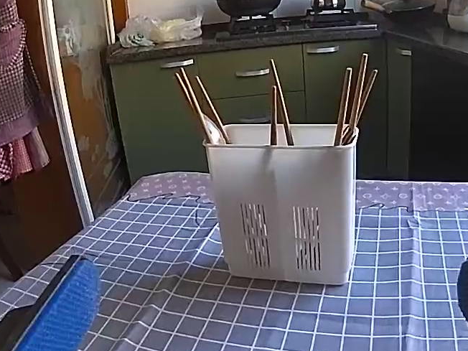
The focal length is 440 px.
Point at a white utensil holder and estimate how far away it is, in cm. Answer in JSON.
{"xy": [286, 202], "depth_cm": 41.6}
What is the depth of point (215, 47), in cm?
189.9
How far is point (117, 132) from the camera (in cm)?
201.5
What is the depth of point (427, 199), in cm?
60.0
